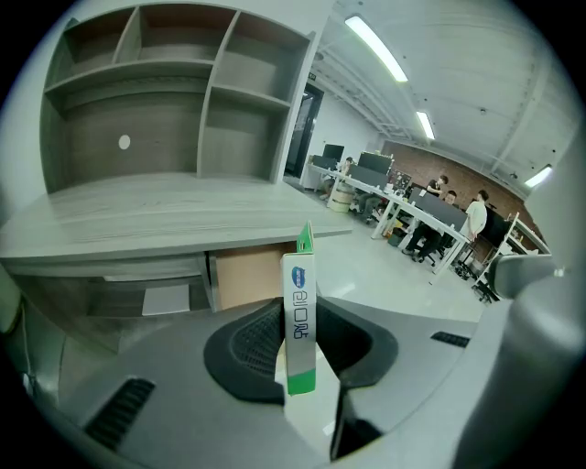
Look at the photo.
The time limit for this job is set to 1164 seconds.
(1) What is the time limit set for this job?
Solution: The time limit is 1164 seconds.
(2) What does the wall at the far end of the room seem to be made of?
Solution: Reddish-brown brick
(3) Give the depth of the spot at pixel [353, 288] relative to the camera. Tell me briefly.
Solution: Estimated at 113.5cm.
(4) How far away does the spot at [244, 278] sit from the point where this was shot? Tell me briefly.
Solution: Around 27.5cm.
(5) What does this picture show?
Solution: A wide-angle view of an office shows a gripper holding a slim carton in front of a desk with shelves, with people at workstations in the background.
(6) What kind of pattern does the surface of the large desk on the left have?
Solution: It has a streaky, wood-grain pattern.
